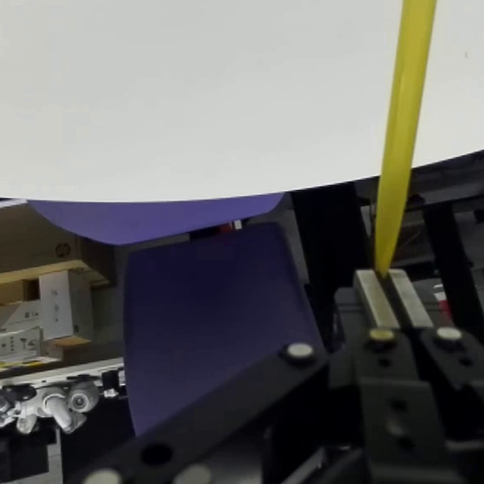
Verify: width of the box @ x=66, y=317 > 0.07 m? yep
